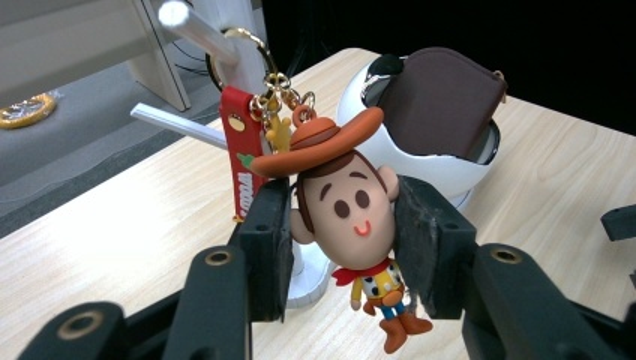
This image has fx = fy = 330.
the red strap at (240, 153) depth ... 0.16 m
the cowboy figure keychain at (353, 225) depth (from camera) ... 0.08 m
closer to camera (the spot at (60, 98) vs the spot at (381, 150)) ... the spot at (381, 150)
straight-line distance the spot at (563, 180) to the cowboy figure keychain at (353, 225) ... 0.33 m
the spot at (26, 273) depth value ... 0.28 m
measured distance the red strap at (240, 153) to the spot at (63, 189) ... 1.46 m
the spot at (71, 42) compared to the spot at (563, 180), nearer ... the spot at (563, 180)
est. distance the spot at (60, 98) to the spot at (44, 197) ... 0.80 m
